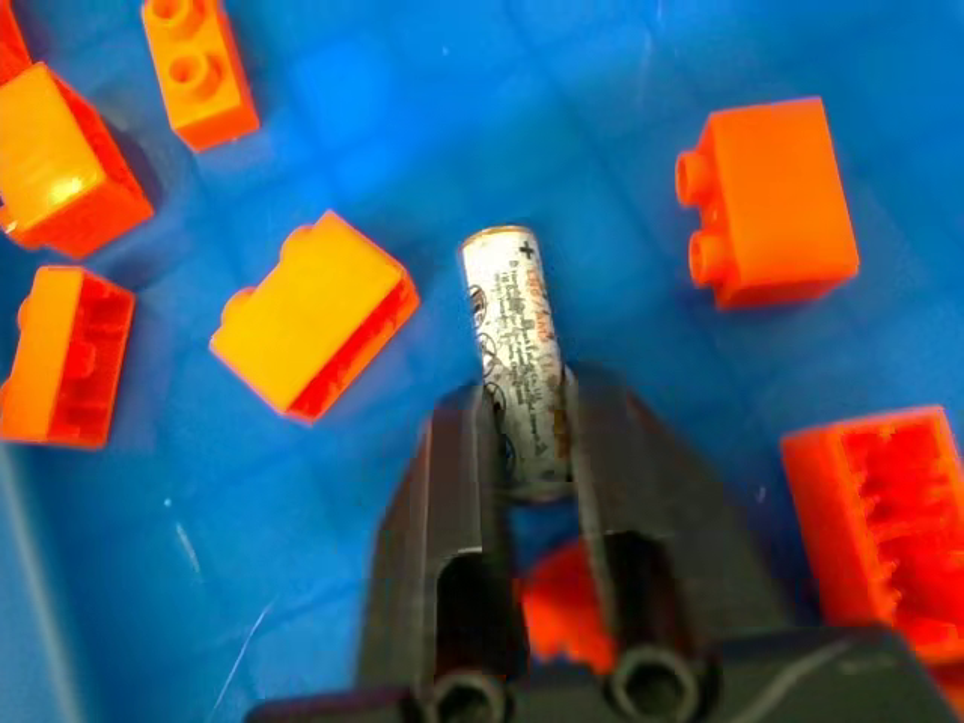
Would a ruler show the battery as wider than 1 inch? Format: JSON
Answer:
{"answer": false}
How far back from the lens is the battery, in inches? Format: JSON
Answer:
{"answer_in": 4}
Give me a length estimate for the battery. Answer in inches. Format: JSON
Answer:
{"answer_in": 2}
